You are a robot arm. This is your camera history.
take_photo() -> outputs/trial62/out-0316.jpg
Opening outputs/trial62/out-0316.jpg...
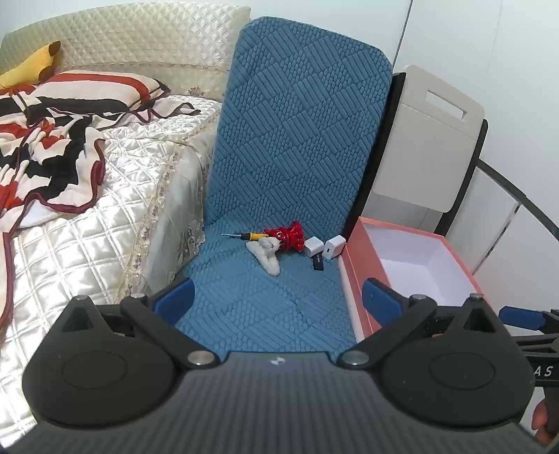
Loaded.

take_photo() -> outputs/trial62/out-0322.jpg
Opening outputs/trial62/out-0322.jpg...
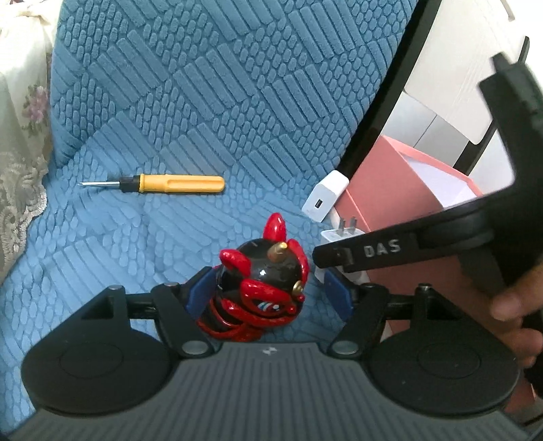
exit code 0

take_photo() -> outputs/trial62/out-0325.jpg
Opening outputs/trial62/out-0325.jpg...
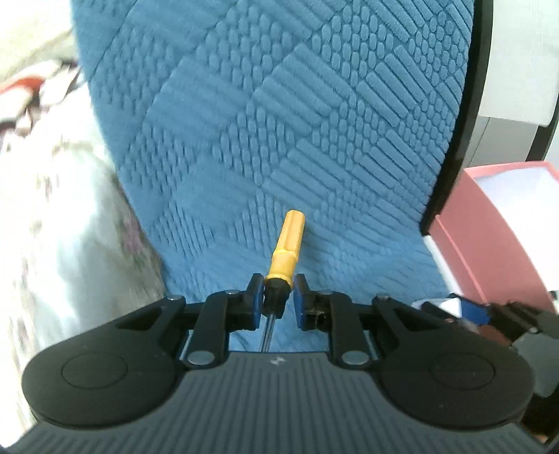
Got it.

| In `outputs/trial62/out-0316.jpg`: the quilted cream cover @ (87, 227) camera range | 31.9cm |
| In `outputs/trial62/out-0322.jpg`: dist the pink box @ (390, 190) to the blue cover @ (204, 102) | 22.9cm |
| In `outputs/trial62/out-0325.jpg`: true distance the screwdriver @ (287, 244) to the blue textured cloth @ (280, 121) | 11.9cm |
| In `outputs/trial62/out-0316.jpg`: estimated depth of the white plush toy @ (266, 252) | 60.2cm |
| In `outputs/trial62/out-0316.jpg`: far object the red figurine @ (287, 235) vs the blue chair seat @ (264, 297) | the red figurine |
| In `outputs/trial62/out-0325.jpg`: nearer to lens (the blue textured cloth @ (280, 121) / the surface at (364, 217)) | the blue textured cloth @ (280, 121) |
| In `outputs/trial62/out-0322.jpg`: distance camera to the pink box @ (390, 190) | 27.2cm |
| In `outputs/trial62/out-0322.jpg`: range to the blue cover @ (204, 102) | 24.2cm |
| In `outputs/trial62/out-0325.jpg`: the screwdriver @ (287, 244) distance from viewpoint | 16.3cm |
